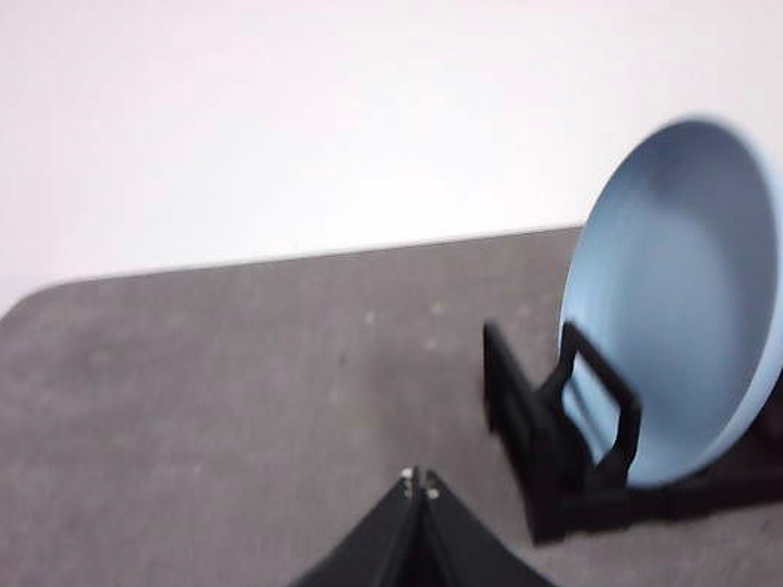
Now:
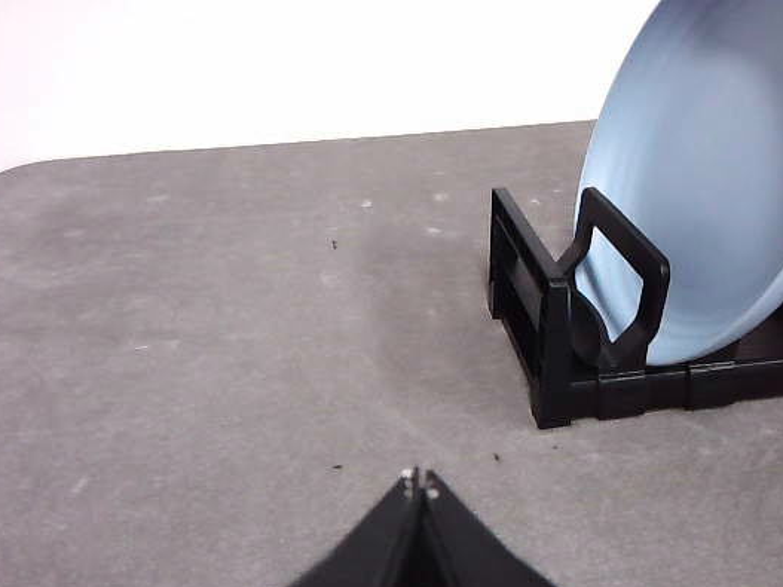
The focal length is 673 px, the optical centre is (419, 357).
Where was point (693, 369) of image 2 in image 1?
[670, 489]
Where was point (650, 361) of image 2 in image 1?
[630, 484]
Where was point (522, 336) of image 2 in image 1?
[515, 455]
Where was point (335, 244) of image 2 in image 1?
[342, 361]
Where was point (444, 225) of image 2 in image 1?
[443, 338]
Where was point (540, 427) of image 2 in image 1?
[535, 543]
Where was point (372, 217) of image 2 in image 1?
[375, 332]
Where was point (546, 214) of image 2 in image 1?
[534, 325]
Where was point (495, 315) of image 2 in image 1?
[492, 432]
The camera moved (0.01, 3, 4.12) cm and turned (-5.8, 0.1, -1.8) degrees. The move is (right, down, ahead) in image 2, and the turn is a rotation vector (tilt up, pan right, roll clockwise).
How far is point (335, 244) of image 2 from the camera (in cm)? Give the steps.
In image 1: (342, 361)
Lens distortion: small
Corrected for the turn = (342, 361) rotated by (5.8, -0.1, 1.8) degrees = (341, 290)
Shift in y = 290 - 244 = 46 px
Pixels from centre = 290 - 357 = -67 px
Depth = (focal length * move down - pixels from centre * move ahead) / shift = (673 * 3 - (-67) * 4.12) / 46 = (2019 - (-276.04)) / 46 = 2295.04 / 46 = 49.9 cm
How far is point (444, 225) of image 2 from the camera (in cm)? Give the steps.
In image 1: (443, 338)
Lens distortion: small
Corrected for the turn = (443, 338) rotated by (5.8, -0.1, 1.8) degrees = (444, 270)
Shift in y = 270 - 225 = 45 px
Pixels from centre = 270 - 357 = -87 px
Depth = (focal length * move down - pixels from centre * move ahead) / shift = (673 * 3 - (-87) * 4.12) / 45 = (2019 - (-358.44)) / 45 = 2377.44 / 45 = 52.8 cm
